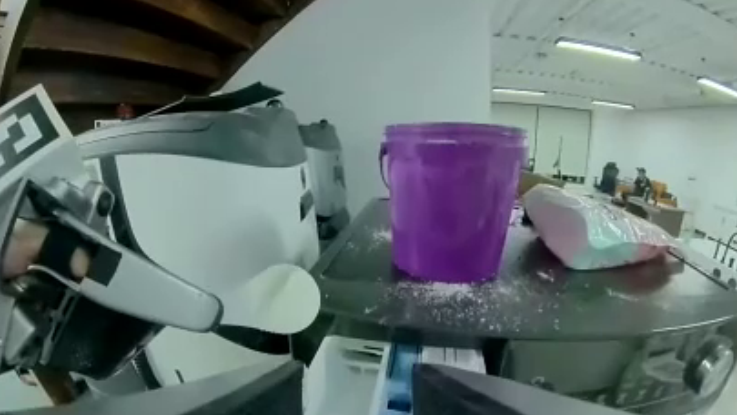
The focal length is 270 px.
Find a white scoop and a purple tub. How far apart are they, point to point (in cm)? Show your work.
White scoop: pixel (262, 301), depth ≈ 17.3 cm
Purple tub: pixel (457, 202), depth ≈ 25.8 cm
Difference across the image ≈ 17.6 cm
Depth difference = 25.8 − 17.3 = 8.5 cm
Straight-line distance = √(difference across the image² + depth difference²) = √(17.6² + 8.5²) = 19.5 cm
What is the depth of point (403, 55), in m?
1.392
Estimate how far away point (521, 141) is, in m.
0.243
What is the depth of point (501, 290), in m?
0.268
